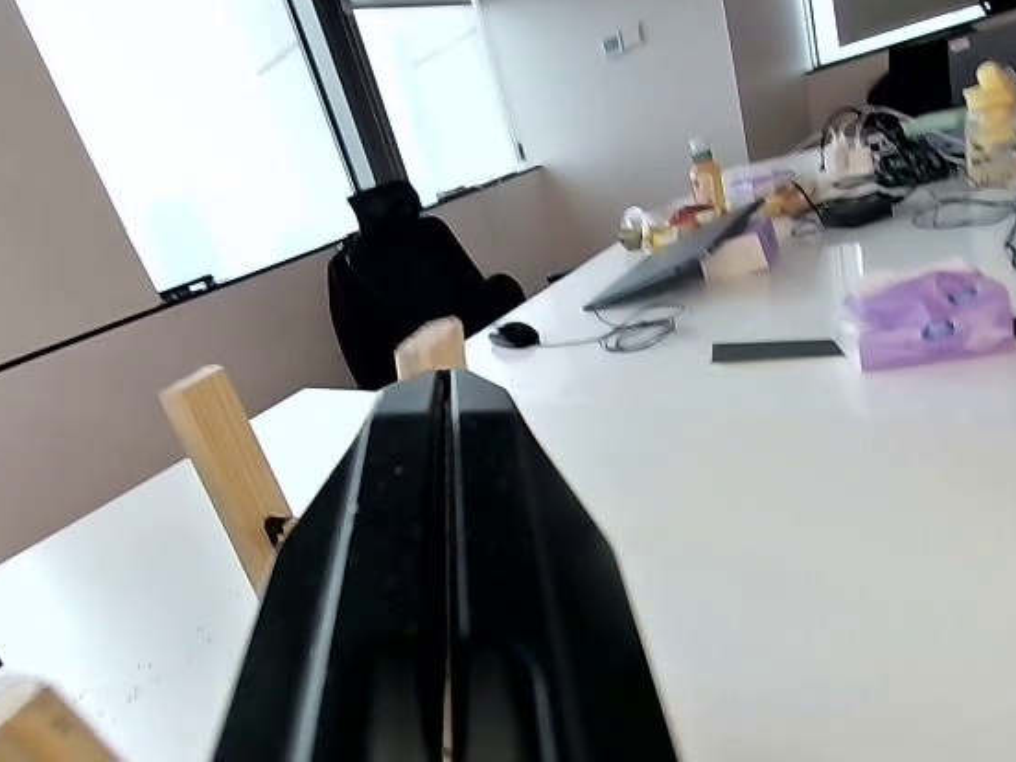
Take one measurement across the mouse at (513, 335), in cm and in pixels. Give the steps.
Actual size ≈ 8.4 cm
Opposite edges: (490, 335), (538, 335)
Apparent size = 538 - 490 = 48 px
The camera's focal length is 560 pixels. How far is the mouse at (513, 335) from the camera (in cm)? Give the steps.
Depth = focal length * actual size / apparent size = 560 * 8.4 / 48 = 98.0 cm
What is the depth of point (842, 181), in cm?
113.9
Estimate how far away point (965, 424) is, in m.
0.42
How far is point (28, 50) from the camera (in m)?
1.33
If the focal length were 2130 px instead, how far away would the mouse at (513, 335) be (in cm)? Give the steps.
Depth = focal length * actual size / apparent size = 2130 * 8.4 / 48 = 372.8 cm
